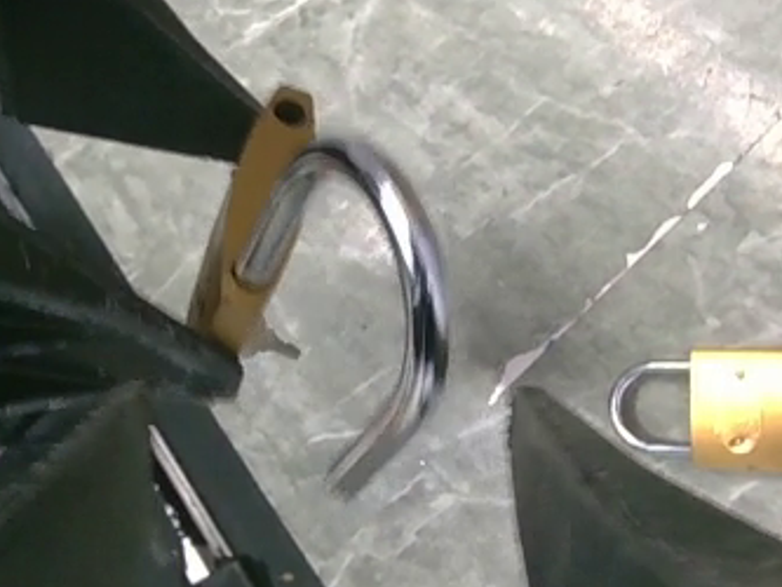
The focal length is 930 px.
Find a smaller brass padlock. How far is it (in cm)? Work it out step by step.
Pixel: (745, 393)
Edges: (705, 351), (705, 466)
Size in pixels = 466 - 351 = 115 px
True size ≈ 3.5 cm
Distance = focal length × true size / size in pixels = 930 × 3.5 / 115 = 28.3 cm
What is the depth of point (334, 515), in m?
0.358
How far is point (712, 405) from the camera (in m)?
0.279
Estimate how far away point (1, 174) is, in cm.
49.6
